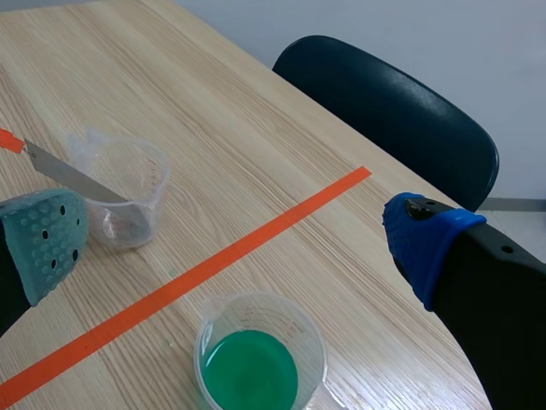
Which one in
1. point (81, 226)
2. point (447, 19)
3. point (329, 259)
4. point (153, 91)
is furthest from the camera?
point (447, 19)

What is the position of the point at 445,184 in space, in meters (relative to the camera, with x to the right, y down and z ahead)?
(0.260, -0.031, 0.551)

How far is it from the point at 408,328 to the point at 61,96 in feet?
1.82

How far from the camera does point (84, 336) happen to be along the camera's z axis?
320 millimetres

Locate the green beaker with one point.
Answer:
(255, 357)

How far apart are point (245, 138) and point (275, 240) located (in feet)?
0.60

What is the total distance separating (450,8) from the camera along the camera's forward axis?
922mm

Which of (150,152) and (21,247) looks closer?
(21,247)

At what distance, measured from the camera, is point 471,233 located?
0.08 m

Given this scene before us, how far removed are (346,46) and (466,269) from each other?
63.9cm

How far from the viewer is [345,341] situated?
36.1 cm

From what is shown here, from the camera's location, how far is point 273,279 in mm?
391

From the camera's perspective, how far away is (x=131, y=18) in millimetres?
718

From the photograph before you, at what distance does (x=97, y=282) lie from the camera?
0.35 m

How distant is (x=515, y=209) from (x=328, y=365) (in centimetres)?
162.5

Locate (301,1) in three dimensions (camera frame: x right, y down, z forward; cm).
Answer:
(7.0, -49.1, 86.3)

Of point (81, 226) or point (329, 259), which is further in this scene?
point (329, 259)

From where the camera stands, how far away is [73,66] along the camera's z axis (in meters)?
0.58
